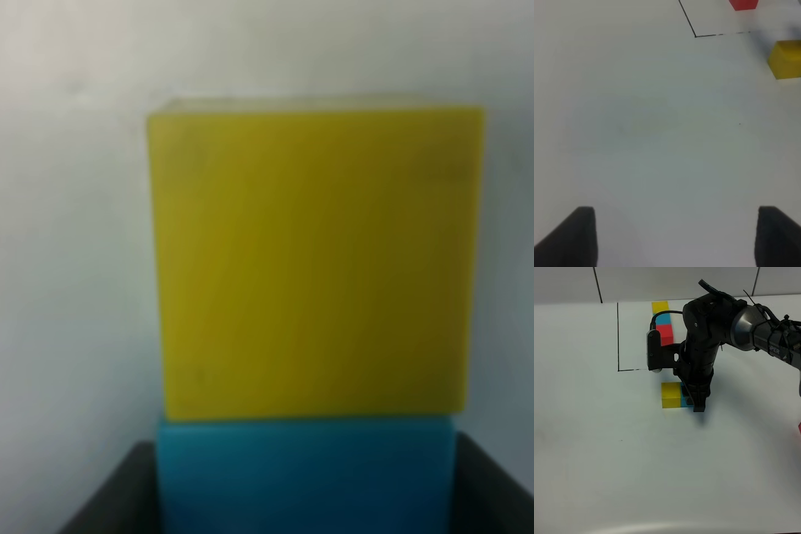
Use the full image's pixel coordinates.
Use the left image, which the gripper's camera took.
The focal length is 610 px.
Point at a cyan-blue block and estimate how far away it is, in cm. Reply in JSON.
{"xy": [306, 495], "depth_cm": 9.8}
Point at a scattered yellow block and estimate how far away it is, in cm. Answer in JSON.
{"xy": [315, 257], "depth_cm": 9.1}
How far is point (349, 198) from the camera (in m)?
0.09
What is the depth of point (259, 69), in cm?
12.8
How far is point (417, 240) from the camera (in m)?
0.09
